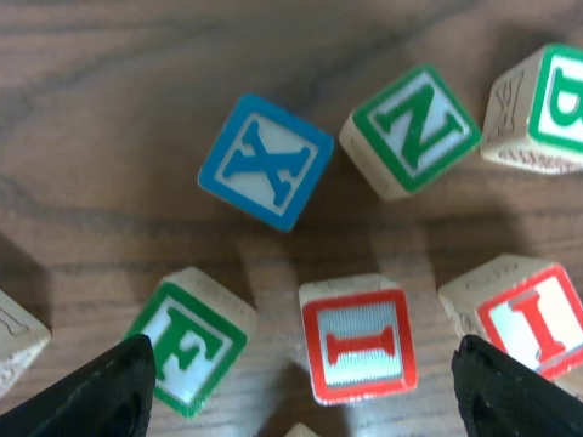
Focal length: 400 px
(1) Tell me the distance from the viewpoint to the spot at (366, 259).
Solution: About 14.3 cm.
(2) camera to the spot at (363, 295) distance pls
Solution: About 11.2 cm.
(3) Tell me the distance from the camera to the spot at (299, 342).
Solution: About 14.2 cm.
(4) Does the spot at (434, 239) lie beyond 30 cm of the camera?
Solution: No.
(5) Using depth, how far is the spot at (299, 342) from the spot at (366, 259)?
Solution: About 3.9 cm.
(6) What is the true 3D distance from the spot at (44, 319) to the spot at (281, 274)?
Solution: About 8.6 cm.
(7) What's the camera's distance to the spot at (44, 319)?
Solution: About 14.2 cm.
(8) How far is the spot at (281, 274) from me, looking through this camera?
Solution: About 14.3 cm.
